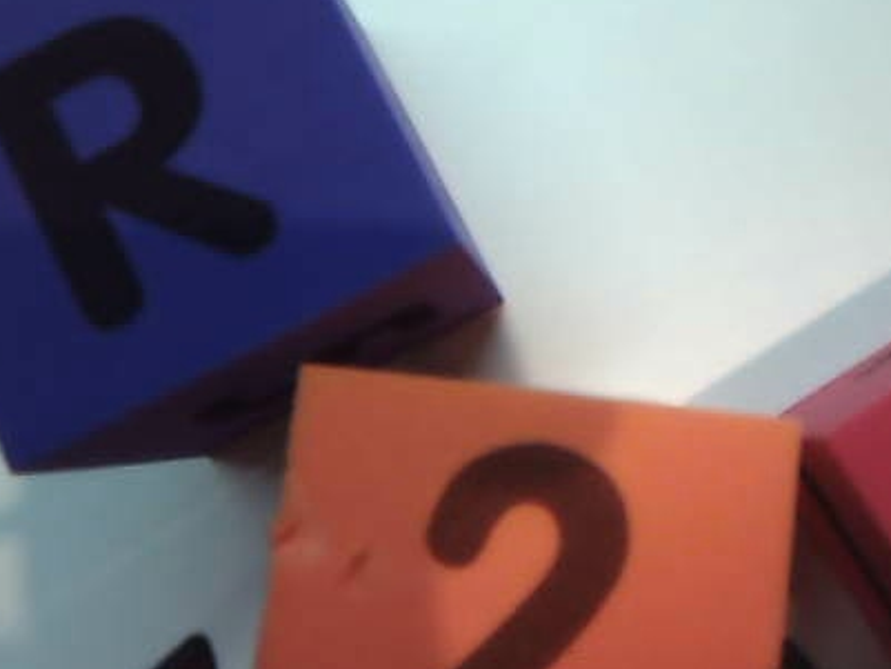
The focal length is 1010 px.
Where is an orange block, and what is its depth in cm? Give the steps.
Position in the image: (527, 603)
Edge pixels: (272, 584), (780, 639)
Size in pixels = √((780 − 272)² + (639 − 584)²) = 511 px
True size ≈ 4.9 cm
Depth = focal length × true size / size in pixels = 1010 × 4.9 / 511 = 9.7 cm
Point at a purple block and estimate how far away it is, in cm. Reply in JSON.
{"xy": [172, 194], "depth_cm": 10.4}
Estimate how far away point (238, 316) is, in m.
0.10
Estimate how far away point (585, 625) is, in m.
0.10
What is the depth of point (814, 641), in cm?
14.5
